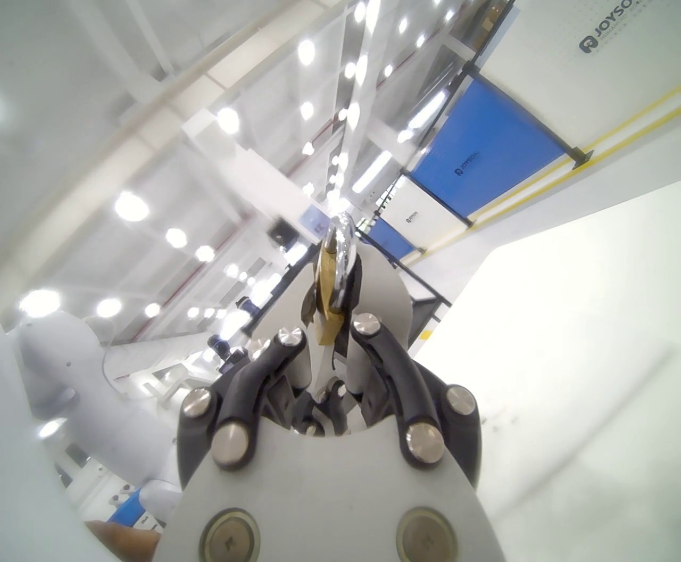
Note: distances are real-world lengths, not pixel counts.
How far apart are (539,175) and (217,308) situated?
227.95 inches

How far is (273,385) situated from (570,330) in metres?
0.391

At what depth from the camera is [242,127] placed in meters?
2.974

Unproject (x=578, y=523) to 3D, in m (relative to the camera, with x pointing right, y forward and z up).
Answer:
(0.188, 0.168, -0.194)

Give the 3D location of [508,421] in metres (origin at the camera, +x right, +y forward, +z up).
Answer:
(0.206, 0.289, -0.178)

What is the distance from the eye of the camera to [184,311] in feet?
15.690

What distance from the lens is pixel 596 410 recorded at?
0.217 m

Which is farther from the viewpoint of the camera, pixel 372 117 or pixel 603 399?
pixel 372 117

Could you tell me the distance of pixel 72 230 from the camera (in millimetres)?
1897

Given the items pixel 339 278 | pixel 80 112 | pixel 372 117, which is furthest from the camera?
pixel 372 117

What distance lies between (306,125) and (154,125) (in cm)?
231.0

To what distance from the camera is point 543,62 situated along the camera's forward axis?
1.567 m

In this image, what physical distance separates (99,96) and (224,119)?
1077 millimetres

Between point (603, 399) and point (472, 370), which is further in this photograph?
point (472, 370)

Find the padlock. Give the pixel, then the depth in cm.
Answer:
(326,303), 11.6 cm

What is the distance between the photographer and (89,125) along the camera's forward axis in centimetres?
195.5

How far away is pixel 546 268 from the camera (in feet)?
1.427

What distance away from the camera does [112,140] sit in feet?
6.602
